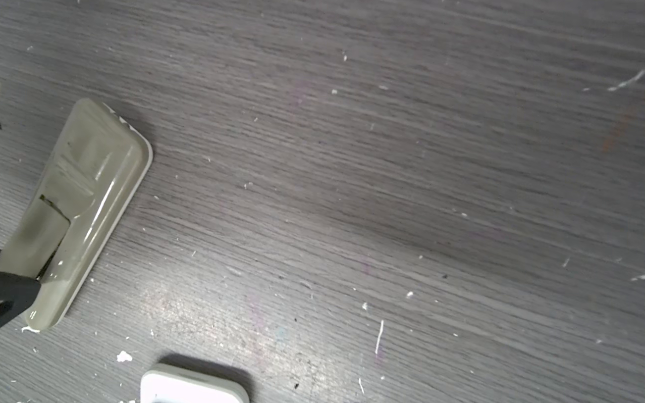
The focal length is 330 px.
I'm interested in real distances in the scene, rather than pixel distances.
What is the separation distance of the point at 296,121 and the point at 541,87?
0.101m

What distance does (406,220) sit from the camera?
0.166 meters

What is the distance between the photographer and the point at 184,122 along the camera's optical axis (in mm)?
173

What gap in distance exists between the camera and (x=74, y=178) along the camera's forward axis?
16.0 cm

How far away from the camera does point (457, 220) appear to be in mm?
164

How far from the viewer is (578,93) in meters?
0.159

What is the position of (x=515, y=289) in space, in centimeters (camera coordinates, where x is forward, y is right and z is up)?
(16.4, 8.3, -3.8)

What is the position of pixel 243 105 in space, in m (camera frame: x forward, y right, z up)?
(0.169, -0.042, 0.046)

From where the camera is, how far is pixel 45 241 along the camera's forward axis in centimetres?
16.1

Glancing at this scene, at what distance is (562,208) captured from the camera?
16.1 centimetres

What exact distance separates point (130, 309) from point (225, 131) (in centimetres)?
11.6

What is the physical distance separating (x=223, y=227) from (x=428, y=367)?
0.399 feet

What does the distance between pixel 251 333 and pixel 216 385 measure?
3.2 centimetres

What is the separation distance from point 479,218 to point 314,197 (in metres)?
0.074

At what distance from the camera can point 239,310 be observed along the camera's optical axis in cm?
17.5

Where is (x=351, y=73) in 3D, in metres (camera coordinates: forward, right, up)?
(0.165, 0.011, 0.055)

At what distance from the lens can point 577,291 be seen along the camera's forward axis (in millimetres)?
162

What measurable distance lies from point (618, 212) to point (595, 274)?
0.080 feet
